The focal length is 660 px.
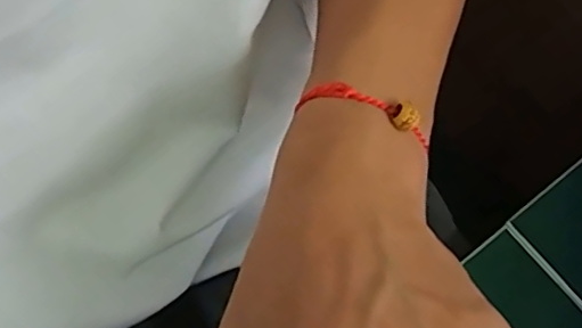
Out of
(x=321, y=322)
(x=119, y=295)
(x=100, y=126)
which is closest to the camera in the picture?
(x=321, y=322)

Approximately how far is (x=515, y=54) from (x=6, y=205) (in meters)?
0.58

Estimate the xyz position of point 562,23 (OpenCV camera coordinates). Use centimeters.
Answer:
(26.4, -13.7, 63.2)

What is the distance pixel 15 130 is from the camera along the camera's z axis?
24.9cm

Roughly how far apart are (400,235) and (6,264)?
163 millimetres

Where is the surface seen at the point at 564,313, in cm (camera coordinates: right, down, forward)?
(11.3, 6.2, 26.0)

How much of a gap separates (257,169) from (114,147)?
0.06m

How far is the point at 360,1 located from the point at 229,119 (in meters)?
0.07

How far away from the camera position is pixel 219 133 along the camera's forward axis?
0.907ft

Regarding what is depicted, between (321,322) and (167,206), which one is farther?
(167,206)

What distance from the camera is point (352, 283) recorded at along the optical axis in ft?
0.62

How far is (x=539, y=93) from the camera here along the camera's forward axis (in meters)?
0.69

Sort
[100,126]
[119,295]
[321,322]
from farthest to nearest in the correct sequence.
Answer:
1. [119,295]
2. [100,126]
3. [321,322]

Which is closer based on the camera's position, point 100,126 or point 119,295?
point 100,126

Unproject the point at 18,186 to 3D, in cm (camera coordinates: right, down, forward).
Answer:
(-10.3, 0.9, 25.9)

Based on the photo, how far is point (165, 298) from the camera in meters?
0.31

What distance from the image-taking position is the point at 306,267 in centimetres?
19.5

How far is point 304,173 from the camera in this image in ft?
0.70

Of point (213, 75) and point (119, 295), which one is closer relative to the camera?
point (213, 75)

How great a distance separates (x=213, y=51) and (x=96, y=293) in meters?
0.12

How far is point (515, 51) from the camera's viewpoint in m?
0.70

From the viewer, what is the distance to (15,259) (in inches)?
10.61

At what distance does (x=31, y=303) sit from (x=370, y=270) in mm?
161
